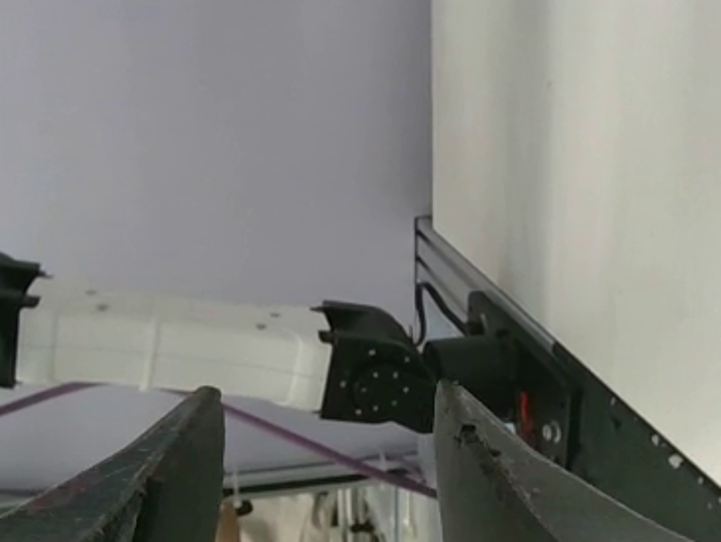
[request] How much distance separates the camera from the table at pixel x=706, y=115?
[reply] 32.8 centimeters
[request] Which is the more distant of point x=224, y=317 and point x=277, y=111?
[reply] point x=277, y=111
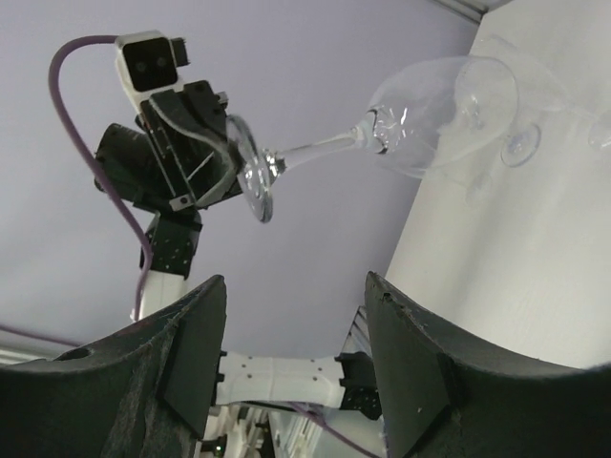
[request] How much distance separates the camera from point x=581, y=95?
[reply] 50.1 centimeters
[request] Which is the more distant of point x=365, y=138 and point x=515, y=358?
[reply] point x=365, y=138
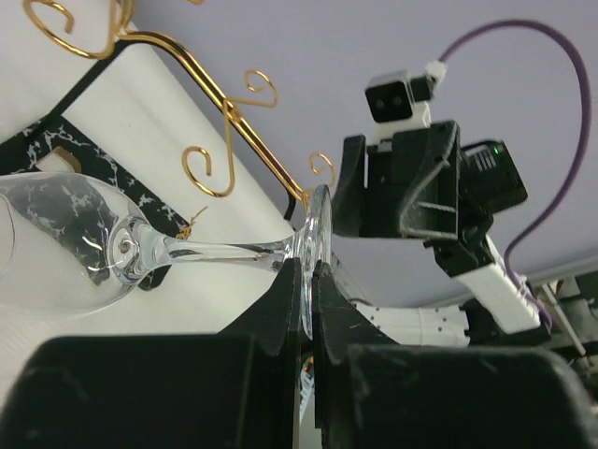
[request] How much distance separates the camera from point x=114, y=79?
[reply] 64.6 centimeters
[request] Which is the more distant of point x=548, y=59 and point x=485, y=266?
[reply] point x=548, y=59
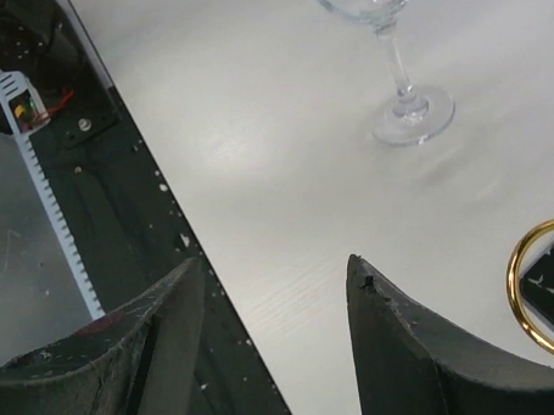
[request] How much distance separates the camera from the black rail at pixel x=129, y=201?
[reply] 50.8 centimeters
